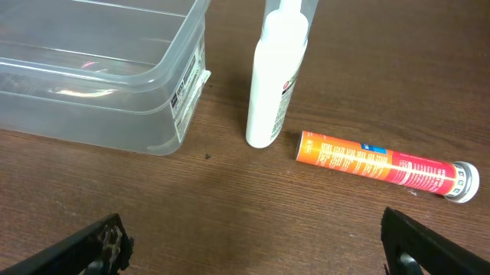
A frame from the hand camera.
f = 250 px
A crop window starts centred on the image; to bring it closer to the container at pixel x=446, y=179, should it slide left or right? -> right
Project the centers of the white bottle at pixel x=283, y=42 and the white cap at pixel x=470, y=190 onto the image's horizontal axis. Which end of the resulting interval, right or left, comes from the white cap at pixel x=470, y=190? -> right
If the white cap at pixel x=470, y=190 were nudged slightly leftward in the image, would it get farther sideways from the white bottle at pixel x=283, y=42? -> no
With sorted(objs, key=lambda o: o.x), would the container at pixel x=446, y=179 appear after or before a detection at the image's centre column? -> after
